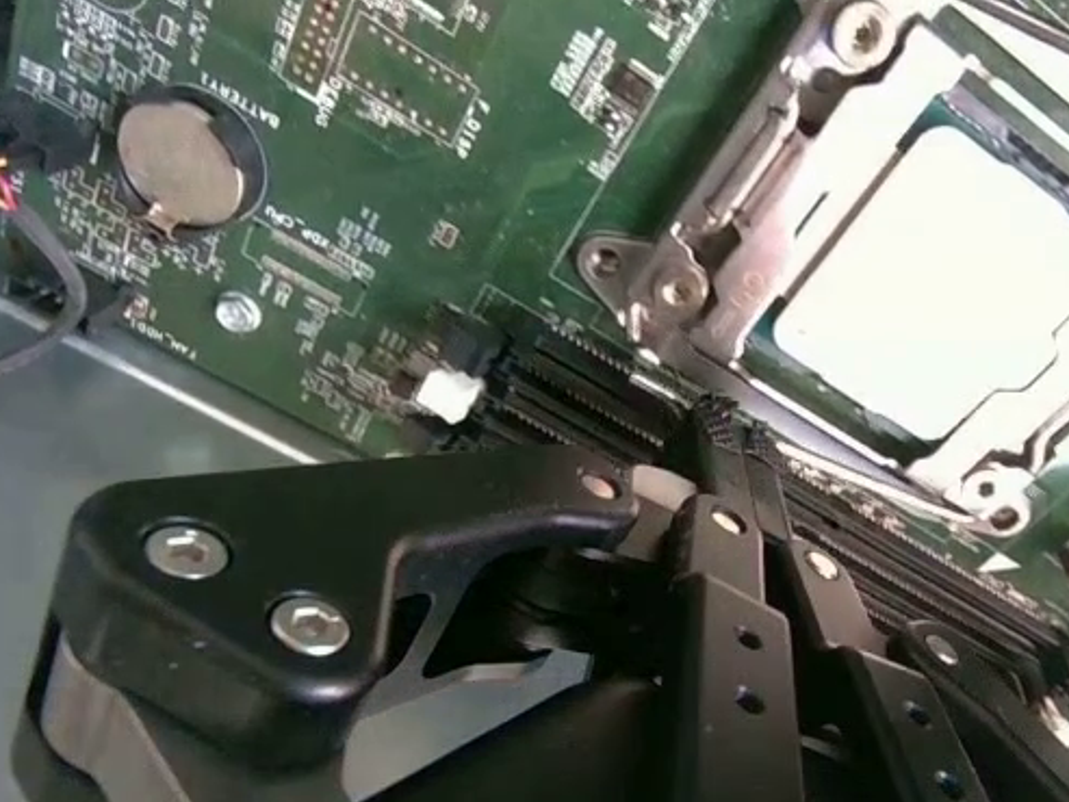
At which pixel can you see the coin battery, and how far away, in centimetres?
(170, 157), 13.6 centimetres

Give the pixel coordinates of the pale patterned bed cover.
not in view

